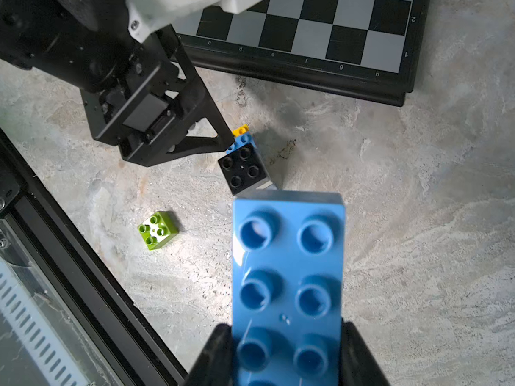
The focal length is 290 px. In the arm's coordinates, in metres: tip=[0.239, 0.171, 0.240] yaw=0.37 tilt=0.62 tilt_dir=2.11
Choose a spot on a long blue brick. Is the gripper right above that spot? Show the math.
Long blue brick: pixel (287, 276)
Going straight down, the gripper lands at: (282, 337)
Gap right in the picture ≈ 0.004 m
Gap up in the picture ≈ 0.022 m
Picture right, in the arm's axes = (cos(yaw), sin(yaw)) = (cos(0.37), sin(0.37)) = (0.932, 0.362)
Picture up, in the arm's axes = (-sin(yaw), cos(yaw)) = (-0.362, 0.932)
Move = gap right * picture right + gap up * picture up = 0.004 * (0.932, 0.362) + 0.022 * (-0.362, 0.932) = (-0.004, 0.022) m
Target = tip + move = (0.239, 0.171) + (-0.004, 0.022) = (0.235, 0.193) m
Distance to move = sqrt((-0.004)^2 + 0.022^2) = 0.022 m
Lined up (within 0.02 m)? 0.022 >= 0.02, so no
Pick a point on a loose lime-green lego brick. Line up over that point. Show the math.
Loose lime-green lego brick: pixel (158, 229)
Going straight down, the gripper lands at: (282, 337)
Gap right in the picture ≈ -0.173 m
Gap up in the picture ≈ 0.023 m
Picture right, in the arm's axes = (cos(yaw), sin(yaw)) = (cos(0.37), sin(0.37)) = (0.932, 0.362)
Picture up, in the arm's axes = (-sin(yaw), cos(yaw)) = (-0.362, 0.932)
Move = gap right * picture right + gap up * picture up = -0.173 * (0.932, 0.362) + 0.023 * (-0.362, 0.932) = (-0.170, -0.041) m
Target = tip + move = (0.239, 0.171) + (-0.170, -0.041) = (0.069, 0.130) m
Distance to move = sqrt((-0.170)^2 + (-0.041)^2) = 0.175 m
Already lined up (within 0.02 m)? 0.175 >= 0.02, so no
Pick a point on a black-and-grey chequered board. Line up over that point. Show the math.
Black-and-grey chequered board: pixel (341, 2)
Going straight down, the gripper lands at: (282, 337)
Gap right in the picture ≈ 0.042 m
Gap up in the picture ≈ 0.260 m
Picture right, in the arm's axes = (cos(yaw), sin(yaw)) = (cos(0.37), sin(0.37)) = (0.932, 0.362)
Picture up, in the arm's axes = (-sin(yaw), cos(yaw)) = (-0.362, 0.932)
Move = gap right * picture right + gap up * picture up = 0.042 * (0.932, 0.362) + 0.260 * (-0.362, 0.932) = (-0.055, 0.258) m
Target = tip + move = (0.239, 0.171) + (-0.055, 0.258) = (0.184, 0.429) m
Distance to move = sqrt((-0.055)^2 + 0.258^2) = 0.264 m
Already lined up (within 0.02 m)? 0.264 >= 0.02, so no
